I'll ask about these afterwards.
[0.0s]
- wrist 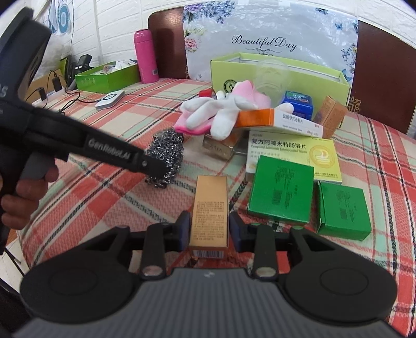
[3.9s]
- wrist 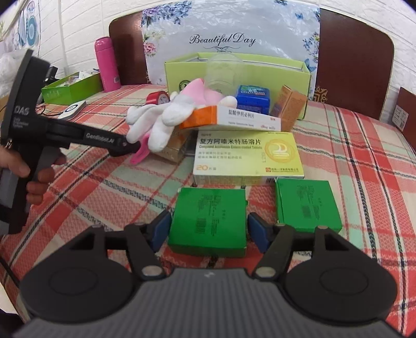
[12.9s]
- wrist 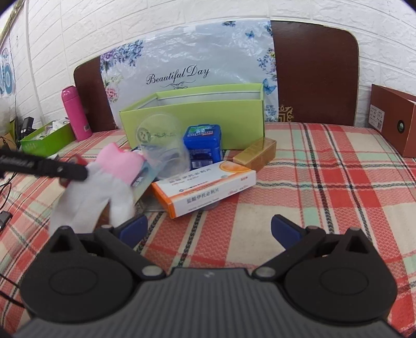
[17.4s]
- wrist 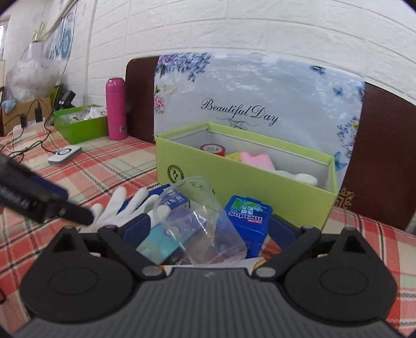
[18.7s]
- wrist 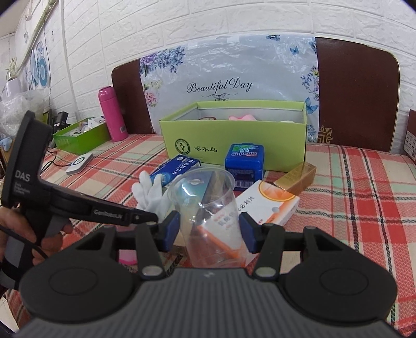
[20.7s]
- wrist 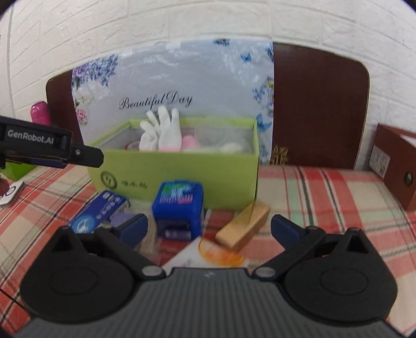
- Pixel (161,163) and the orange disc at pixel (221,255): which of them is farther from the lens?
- It's pixel (161,163).
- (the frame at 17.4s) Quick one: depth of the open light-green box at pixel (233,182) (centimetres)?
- That's 24.7 cm.
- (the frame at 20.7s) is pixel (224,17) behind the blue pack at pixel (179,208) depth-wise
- yes
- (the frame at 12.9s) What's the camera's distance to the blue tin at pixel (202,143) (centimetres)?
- Its depth is about 26.8 cm.
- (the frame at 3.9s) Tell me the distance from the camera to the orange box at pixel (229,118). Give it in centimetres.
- Estimated at 18.2 cm.
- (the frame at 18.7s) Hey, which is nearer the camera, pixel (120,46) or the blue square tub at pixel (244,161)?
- Closer: the blue square tub at pixel (244,161)
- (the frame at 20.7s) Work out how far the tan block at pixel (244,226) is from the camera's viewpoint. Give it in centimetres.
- Somewhere near 20.8 cm.
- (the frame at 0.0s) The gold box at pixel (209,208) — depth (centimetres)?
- Roughly 13.8 cm.
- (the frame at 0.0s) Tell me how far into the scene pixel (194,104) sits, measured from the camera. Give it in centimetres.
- Somewhere near 23.4 cm.
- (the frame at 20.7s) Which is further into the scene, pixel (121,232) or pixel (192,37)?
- Pixel (192,37) lies farther out.
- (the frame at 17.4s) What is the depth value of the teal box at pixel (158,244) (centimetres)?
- I'd estimate 17.7 cm.
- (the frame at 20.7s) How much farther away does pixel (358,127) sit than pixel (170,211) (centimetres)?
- 10.6 cm, approximately.
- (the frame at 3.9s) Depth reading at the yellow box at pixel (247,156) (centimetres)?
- It's about 20.5 cm away.
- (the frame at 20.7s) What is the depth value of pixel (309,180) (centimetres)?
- Depth: 31.3 cm.
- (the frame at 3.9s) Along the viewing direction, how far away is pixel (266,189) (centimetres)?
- Roughly 20.0 cm.
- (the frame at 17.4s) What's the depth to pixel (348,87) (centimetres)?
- Depth: 24.8 cm.
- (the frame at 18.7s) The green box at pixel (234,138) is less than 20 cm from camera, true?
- no
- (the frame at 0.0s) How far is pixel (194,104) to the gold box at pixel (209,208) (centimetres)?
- About 14.6 cm, straight-line.
